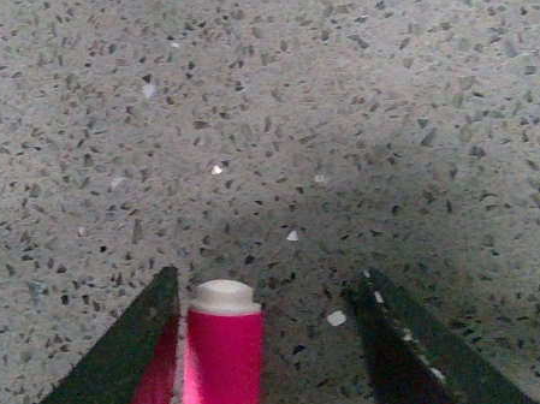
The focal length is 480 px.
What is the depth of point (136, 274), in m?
0.110
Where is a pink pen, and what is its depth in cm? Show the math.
Pixel: (225, 321)
Edges: (185, 369), (260, 372)
Apparent size = √((260 − 185)² + (372 − 369)²) = 75 px
Actual size ≈ 1.6 cm
Depth = focal length × actual size / apparent size = 480 × 1.6 / 75 = 10.2 cm
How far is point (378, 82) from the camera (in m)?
0.107
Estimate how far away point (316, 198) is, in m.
0.106
